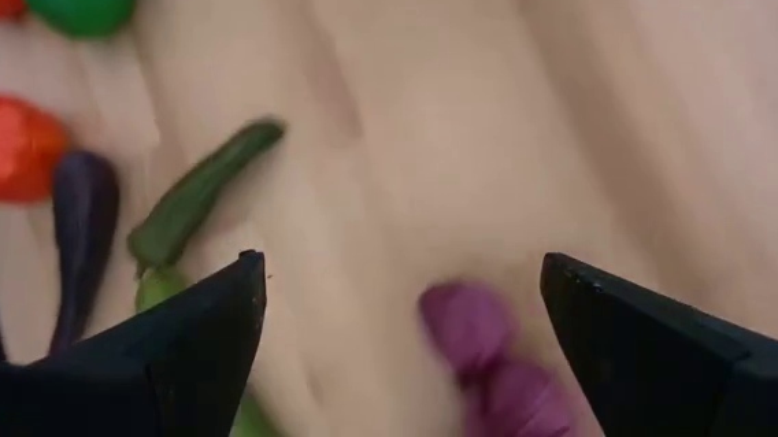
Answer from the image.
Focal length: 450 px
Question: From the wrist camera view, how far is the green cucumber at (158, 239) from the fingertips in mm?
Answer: ~226 millimeters

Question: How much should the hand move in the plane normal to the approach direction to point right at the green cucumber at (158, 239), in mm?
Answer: 145 millimeters left / 70 millimeters down

